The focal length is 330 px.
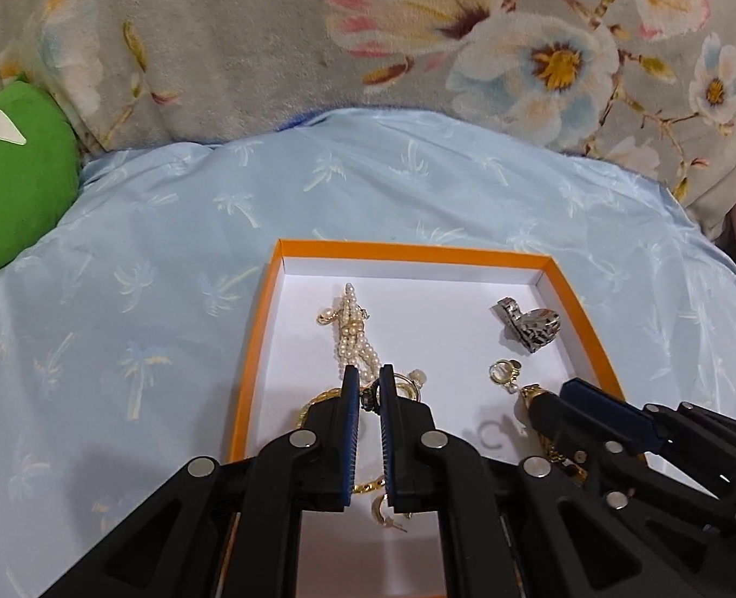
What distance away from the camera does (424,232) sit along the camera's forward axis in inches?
10.65

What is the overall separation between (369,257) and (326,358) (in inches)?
3.00

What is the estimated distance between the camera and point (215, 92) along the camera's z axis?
0.952 ft

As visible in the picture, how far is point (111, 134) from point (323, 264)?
36.3 centimetres

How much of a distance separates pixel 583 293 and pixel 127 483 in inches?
13.75

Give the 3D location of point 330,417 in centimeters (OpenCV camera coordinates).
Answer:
(-1.1, 3.5, 9.3)

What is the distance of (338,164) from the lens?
0.302m

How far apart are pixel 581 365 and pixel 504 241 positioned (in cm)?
13.1

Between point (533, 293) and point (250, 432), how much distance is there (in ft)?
0.727

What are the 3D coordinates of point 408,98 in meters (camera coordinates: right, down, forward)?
(0.046, -0.226, 0.324)

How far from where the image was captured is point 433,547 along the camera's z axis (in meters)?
0.120

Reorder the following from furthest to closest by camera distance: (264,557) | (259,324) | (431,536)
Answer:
(259,324) → (431,536) → (264,557)

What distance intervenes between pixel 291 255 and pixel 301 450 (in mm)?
163

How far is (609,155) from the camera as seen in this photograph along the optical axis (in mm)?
362

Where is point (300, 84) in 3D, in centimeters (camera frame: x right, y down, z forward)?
(-7.5, -23.5, 30.6)

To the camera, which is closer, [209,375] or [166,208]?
[209,375]

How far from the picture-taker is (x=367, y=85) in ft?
1.016

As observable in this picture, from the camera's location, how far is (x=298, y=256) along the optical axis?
0.220 m

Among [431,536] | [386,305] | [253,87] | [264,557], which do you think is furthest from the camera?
[253,87]

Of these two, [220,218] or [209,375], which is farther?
[220,218]

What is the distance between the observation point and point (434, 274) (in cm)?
23.6

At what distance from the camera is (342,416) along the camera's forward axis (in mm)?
91
